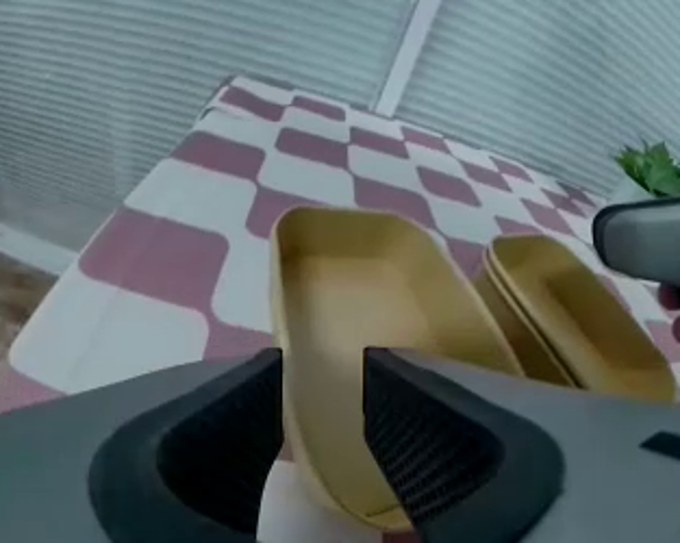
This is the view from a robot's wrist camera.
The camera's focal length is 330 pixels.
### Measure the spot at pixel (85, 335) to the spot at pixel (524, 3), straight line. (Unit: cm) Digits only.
67.3

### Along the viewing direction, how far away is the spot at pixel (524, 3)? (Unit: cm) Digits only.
37.7

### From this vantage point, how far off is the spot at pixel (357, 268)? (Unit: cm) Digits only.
19.4

